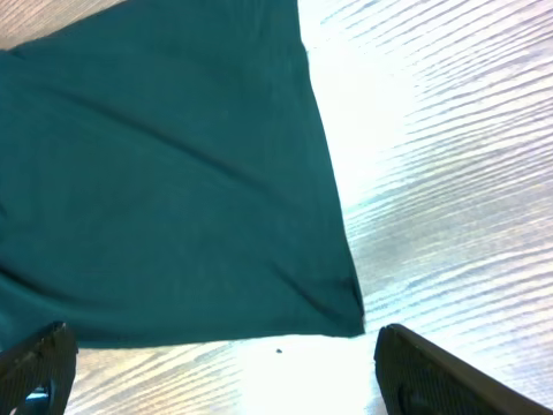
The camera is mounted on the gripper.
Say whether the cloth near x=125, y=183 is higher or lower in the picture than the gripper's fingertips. higher
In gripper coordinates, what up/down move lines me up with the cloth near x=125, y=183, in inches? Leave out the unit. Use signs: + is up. -3.7
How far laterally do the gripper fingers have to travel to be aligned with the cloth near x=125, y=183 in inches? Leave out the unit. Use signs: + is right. -4.9
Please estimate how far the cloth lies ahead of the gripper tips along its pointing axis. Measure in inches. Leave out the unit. 14.0
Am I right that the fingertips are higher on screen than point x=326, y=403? yes
